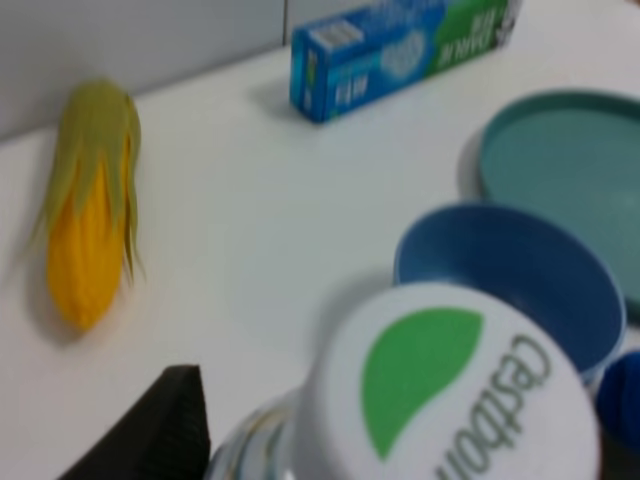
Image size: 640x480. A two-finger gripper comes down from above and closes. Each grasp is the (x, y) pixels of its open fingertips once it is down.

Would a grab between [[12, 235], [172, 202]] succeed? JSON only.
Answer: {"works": true}

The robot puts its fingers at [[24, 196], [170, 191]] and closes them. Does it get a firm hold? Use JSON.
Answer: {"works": true}

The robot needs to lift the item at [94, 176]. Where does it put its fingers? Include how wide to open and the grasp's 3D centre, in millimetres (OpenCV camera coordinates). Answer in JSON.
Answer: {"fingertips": [[36, 203], [158, 197]], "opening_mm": 66, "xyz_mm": [-131, -25, 353]}

